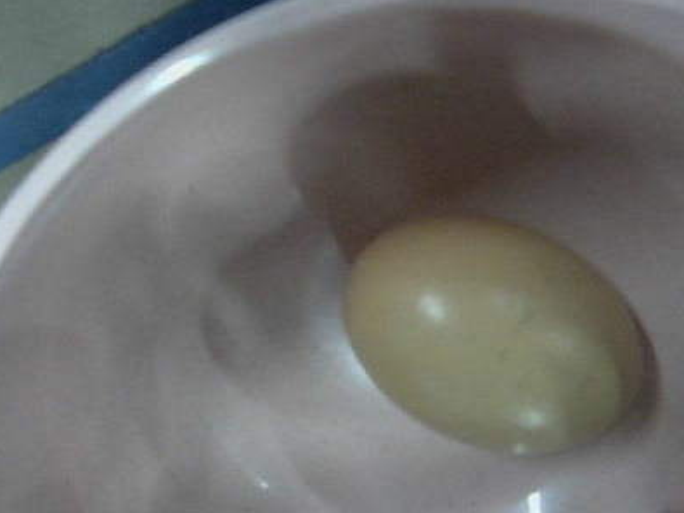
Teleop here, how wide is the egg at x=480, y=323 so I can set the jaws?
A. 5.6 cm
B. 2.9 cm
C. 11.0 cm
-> A. 5.6 cm
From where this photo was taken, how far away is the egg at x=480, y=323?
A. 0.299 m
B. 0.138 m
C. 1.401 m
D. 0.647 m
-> B. 0.138 m
